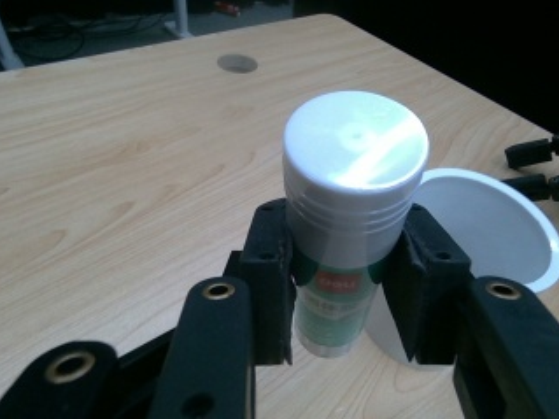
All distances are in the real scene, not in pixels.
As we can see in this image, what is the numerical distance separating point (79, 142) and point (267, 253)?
32.1cm

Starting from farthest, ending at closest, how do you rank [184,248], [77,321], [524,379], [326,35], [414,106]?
[326,35] → [414,106] → [184,248] → [77,321] → [524,379]

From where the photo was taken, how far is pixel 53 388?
0.05 metres

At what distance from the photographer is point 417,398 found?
0.727ft

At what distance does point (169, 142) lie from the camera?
0.35 m

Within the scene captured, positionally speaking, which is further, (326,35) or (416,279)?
(326,35)

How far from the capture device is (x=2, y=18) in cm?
172.9

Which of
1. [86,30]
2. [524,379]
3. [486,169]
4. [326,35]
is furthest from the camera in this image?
[86,30]

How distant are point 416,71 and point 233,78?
259 millimetres

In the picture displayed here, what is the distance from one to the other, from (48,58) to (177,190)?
1.70 metres

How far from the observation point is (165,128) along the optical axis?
0.37 m

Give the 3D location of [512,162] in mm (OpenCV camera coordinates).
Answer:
(245, -50, 384)

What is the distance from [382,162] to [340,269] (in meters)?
0.03

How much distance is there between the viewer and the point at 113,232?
280 mm

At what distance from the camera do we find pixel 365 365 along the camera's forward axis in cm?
23.2

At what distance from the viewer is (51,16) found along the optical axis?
1.85 meters

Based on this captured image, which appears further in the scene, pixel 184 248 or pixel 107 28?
pixel 107 28

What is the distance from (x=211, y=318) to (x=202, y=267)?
8.25 inches

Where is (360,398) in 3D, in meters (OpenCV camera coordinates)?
(0.047, 0.110, 0.219)

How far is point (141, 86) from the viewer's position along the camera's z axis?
1.358ft

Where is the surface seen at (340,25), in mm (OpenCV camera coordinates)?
(99, -296, 604)

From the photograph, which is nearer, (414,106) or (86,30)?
(414,106)

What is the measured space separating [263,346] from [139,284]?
195mm
